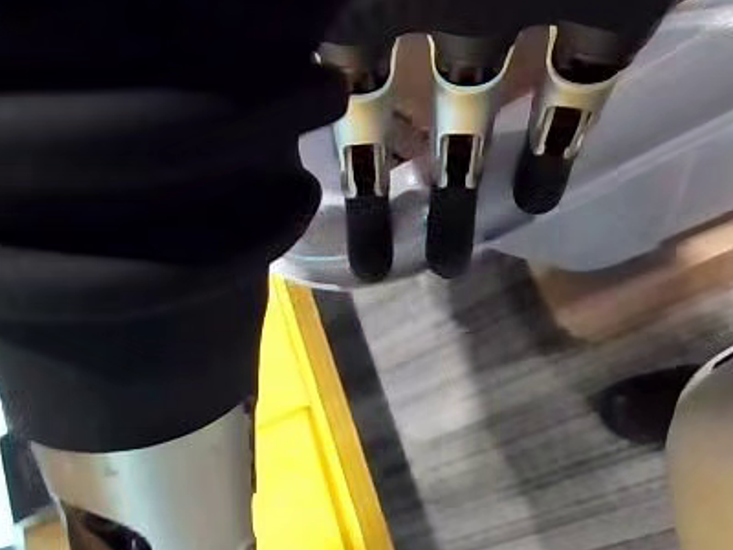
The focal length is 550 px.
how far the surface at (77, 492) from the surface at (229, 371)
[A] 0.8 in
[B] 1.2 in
A
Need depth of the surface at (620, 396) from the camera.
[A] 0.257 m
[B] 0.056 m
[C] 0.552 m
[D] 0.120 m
C
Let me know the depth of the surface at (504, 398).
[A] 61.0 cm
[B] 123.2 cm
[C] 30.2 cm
A
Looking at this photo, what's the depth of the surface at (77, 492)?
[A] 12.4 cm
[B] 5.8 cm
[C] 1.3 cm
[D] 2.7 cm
B
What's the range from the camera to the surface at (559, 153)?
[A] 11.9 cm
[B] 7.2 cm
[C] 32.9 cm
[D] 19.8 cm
A
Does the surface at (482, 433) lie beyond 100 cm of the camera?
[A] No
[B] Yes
A
